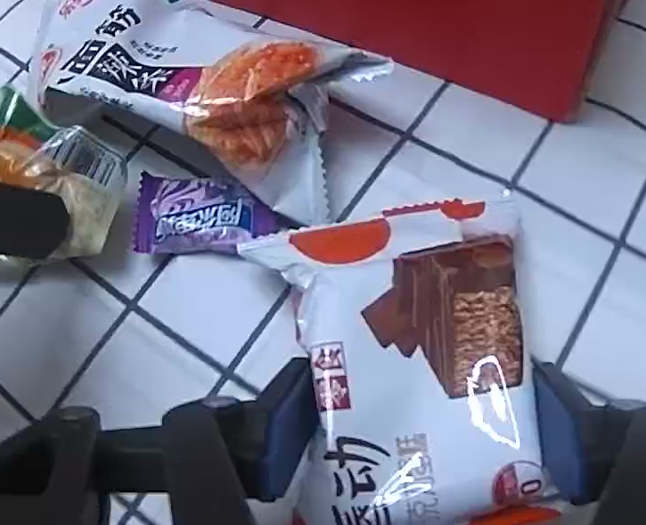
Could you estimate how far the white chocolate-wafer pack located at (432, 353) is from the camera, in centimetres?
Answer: ~13.2 cm
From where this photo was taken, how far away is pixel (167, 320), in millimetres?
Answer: ~192 mm
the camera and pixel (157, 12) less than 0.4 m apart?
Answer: Yep
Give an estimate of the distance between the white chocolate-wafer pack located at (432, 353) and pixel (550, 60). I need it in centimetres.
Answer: ~10.5 cm
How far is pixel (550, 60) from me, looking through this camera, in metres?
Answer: ~0.184 m
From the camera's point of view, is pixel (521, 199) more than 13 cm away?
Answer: Yep
